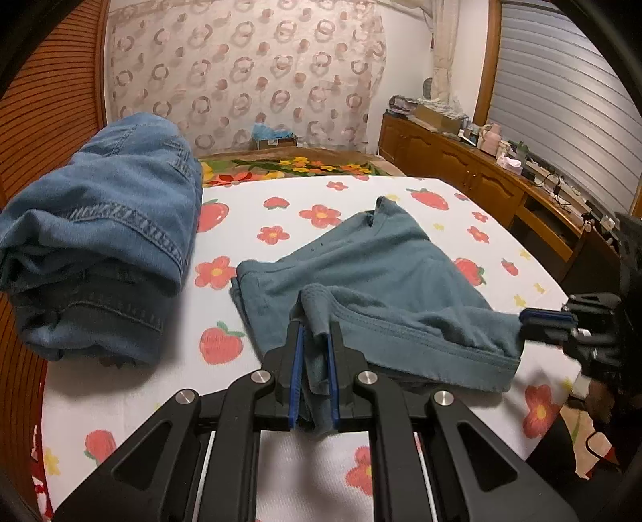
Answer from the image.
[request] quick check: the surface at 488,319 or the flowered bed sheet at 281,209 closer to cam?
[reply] surface at 488,319
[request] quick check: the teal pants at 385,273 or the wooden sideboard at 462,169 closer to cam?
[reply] teal pants
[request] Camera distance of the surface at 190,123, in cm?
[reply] 157.0
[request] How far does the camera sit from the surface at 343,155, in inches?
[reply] 56.0
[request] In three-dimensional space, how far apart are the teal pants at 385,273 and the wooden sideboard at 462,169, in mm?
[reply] 1610
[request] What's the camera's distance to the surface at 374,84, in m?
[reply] 1.715
